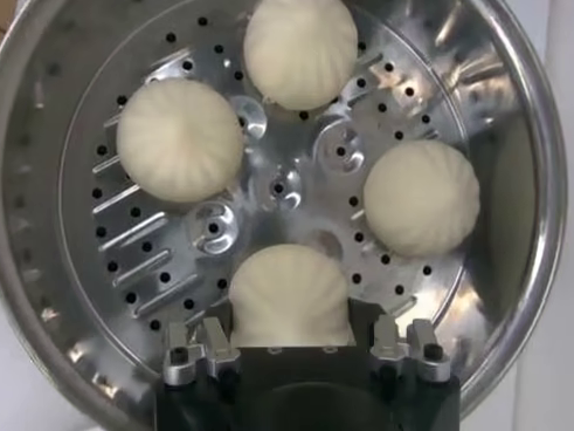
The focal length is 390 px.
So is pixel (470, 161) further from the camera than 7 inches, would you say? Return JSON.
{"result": true}
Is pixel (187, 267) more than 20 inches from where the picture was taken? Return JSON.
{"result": false}
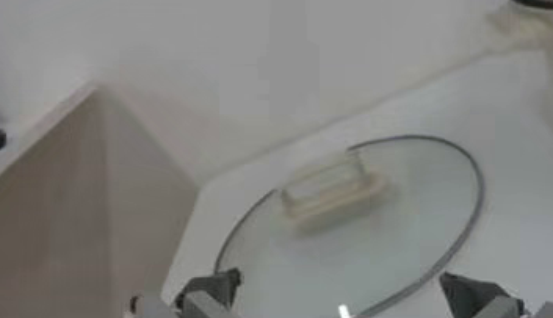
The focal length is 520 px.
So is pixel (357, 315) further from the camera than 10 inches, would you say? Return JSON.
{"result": true}
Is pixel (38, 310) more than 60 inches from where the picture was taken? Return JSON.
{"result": false}
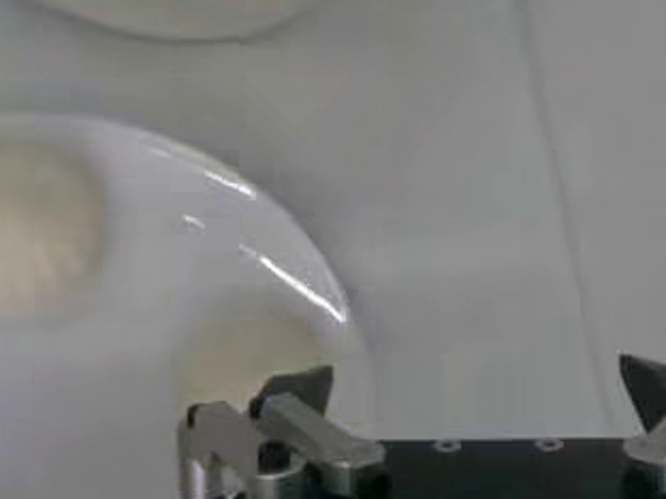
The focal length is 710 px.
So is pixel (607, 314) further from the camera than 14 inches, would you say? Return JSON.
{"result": true}
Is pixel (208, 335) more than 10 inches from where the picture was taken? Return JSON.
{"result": true}
